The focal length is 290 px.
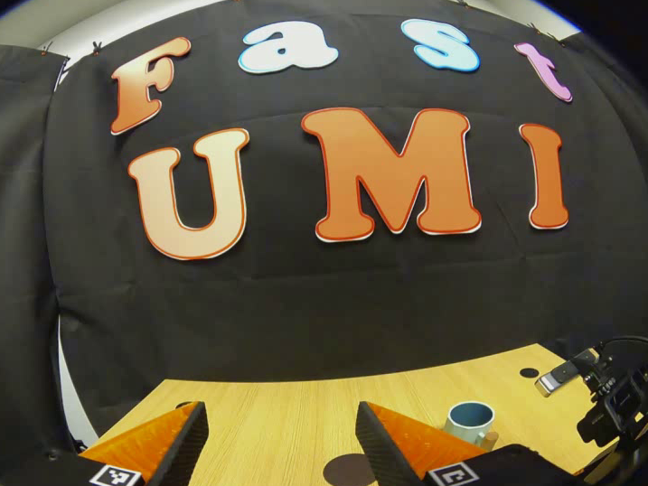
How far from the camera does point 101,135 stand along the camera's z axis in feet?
1.93

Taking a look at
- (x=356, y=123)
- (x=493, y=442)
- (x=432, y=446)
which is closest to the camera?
(x=432, y=446)

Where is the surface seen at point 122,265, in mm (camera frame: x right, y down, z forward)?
(-488, 47, 580)

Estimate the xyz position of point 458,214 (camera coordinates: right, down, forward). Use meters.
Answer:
(0.285, -0.075, 0.564)

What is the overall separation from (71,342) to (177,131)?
28.74 inches

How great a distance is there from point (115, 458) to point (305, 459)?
397 millimetres

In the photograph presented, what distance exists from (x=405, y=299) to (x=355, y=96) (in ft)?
1.67

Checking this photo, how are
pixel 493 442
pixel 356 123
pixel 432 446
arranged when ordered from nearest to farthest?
1. pixel 432 446
2. pixel 493 442
3. pixel 356 123

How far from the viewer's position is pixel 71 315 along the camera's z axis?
1.902ft

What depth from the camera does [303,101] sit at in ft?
1.86

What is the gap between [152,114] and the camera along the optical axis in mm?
588

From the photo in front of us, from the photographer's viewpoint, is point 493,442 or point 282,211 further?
point 282,211

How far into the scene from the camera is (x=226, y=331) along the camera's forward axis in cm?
58.9

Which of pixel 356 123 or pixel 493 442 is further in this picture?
pixel 356 123

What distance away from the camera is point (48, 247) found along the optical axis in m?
0.58

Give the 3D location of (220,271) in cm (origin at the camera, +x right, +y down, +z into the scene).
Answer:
(-21.8, 6.5, 57.7)

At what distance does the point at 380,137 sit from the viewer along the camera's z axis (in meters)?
0.55

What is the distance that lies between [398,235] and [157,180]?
542mm

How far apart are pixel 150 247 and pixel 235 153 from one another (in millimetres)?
311

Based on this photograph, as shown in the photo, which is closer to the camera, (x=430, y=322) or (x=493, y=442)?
(x=493, y=442)

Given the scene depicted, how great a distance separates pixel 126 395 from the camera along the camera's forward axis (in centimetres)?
58.5

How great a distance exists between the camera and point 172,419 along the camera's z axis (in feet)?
0.31

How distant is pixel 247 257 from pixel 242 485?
47.7 cm
